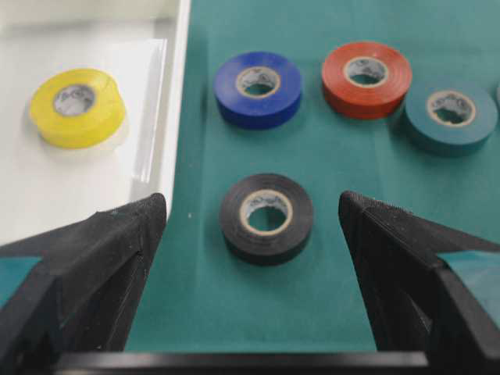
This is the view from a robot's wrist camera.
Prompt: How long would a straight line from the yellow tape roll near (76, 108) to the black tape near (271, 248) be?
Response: The distance of the yellow tape roll near (76, 108) from the black tape near (271, 248) is about 20.7cm.

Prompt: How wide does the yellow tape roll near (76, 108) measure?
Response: The width of the yellow tape roll near (76, 108) is 7.1cm.

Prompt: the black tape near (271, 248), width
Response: Width-wise, the black tape near (271, 248) comes in at 6.5cm.

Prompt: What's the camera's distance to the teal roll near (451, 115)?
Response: The teal roll near (451, 115) lies at roughly 41.1cm from the camera.

